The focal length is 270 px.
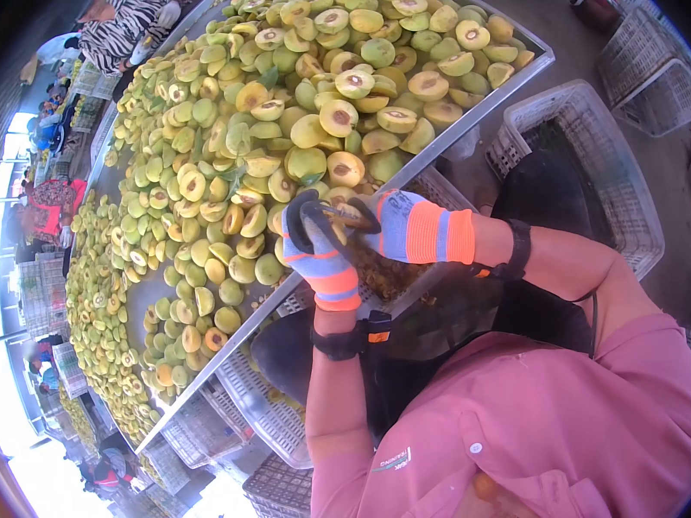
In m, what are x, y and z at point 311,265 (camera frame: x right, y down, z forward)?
(-0.037, 0.006, 0.285)

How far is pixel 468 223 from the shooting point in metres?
0.246

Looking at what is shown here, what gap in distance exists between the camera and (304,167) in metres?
0.399

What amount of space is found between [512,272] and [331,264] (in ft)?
0.653

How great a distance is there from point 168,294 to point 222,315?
0.303m

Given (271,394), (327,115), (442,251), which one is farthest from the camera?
(271,394)

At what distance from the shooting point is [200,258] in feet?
1.681

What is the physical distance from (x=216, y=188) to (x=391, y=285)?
1.882 feet

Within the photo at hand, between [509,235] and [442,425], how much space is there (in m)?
0.205

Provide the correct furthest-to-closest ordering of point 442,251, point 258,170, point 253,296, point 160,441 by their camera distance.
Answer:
1. point 160,441
2. point 253,296
3. point 258,170
4. point 442,251

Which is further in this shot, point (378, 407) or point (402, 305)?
point (402, 305)

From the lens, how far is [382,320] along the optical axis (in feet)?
1.087

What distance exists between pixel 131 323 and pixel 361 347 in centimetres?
86.0

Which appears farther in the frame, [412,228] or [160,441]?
[160,441]

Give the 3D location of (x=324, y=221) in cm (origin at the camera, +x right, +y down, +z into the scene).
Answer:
(-2.2, -3.8, 26.7)

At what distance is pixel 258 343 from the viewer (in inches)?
15.24

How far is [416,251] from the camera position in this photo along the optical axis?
0.266 meters

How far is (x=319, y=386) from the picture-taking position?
12.84 inches

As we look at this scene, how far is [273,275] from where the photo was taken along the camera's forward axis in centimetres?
46.4

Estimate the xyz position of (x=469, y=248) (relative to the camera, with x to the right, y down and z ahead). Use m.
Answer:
(0.123, -0.012, 0.243)

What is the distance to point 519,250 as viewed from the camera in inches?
9.07

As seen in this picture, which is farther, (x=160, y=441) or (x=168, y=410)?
(x=160, y=441)

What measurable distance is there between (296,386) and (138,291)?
67.0cm
